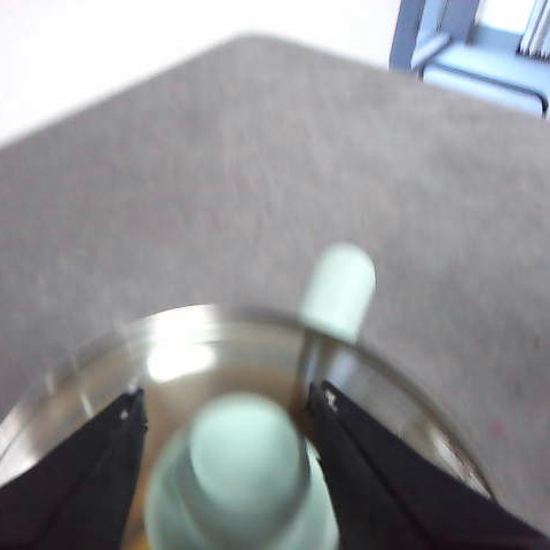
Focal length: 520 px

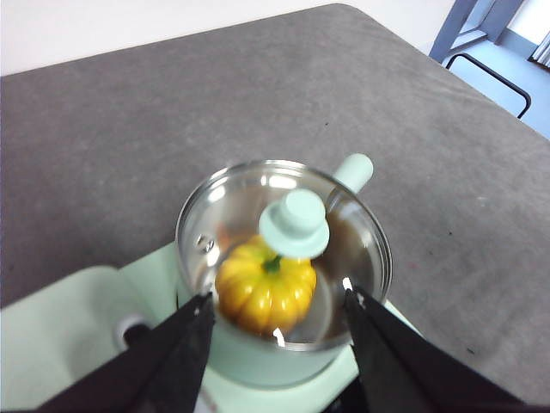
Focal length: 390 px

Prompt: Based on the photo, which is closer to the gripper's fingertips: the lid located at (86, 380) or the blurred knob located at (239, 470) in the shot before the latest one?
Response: blurred knob

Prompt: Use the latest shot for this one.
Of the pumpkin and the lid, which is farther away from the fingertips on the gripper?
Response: pumpkin

